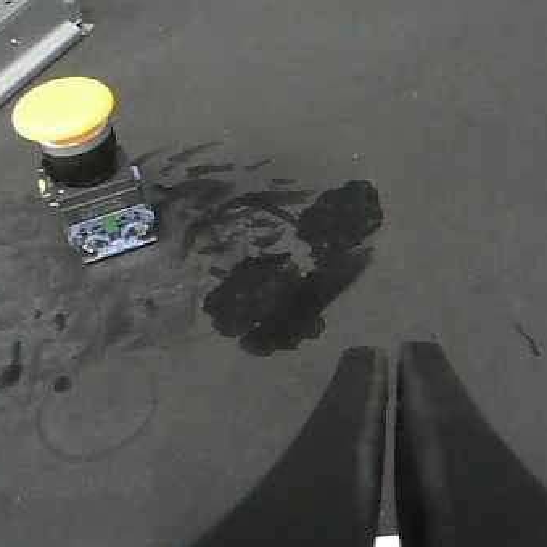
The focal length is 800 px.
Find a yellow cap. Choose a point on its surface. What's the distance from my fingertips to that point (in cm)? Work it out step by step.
Where the fingertips would meet: pixel (390, 403), depth ~ 12.0 cm
Yellow cap: pixel (66, 108), depth ~ 31.7 cm
Ahead = object depth - fingertip depth = 31.7 - 12.0 = 19.7 cm
Right of the fingertips ~ -12.8 cm
Down from the fingertips ~ -6.8 cm
Distance = sqrt(ahead**2 + right**2 + down**2) = sqrt(19.7**2 + (-12.8)**2 + (-6.8)**2) = 24.5 cm
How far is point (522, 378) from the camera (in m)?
0.302
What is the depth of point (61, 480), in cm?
28.2
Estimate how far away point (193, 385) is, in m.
0.308
